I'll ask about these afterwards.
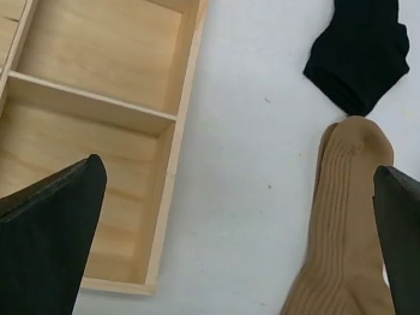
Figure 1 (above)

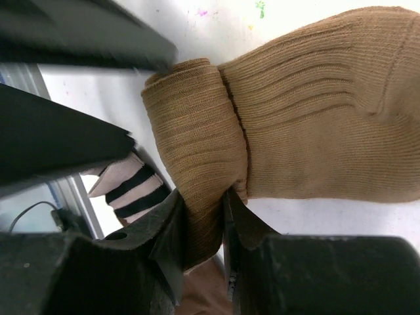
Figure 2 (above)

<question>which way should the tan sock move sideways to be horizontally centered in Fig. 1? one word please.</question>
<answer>left</answer>
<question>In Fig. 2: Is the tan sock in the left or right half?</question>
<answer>right</answer>
